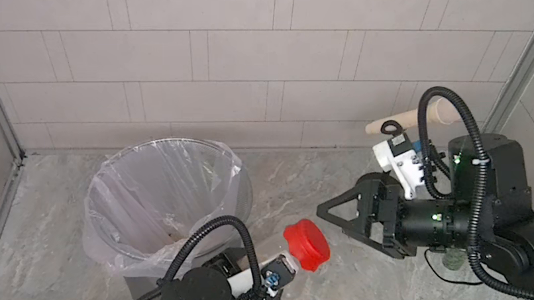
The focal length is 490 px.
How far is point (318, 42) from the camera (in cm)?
104.1
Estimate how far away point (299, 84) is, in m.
1.128
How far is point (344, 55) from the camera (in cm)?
106.6
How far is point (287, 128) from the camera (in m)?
1.219
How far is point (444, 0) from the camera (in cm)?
96.8
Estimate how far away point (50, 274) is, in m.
0.997
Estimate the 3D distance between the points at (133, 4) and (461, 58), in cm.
71.2
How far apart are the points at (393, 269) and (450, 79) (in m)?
0.457
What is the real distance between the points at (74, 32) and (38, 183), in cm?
37.0
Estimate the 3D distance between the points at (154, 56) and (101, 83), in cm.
15.0
